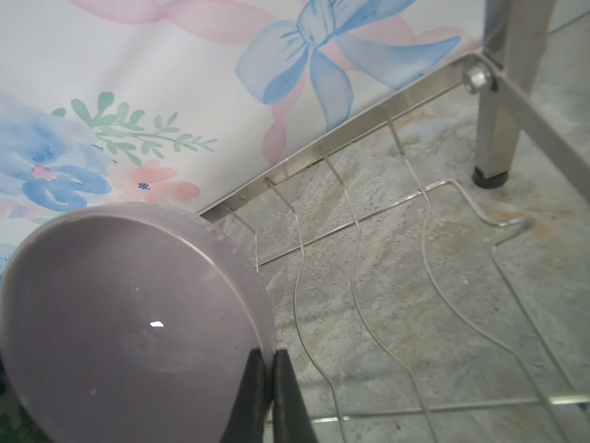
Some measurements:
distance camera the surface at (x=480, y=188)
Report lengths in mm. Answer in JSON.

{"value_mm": 162}

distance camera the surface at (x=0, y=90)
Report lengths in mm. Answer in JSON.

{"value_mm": 176}

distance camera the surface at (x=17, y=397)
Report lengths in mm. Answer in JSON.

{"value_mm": 83}

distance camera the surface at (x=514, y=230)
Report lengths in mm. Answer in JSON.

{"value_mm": 143}

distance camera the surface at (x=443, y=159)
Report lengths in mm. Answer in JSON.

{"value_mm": 179}

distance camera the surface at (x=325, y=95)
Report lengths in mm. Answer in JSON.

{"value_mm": 229}

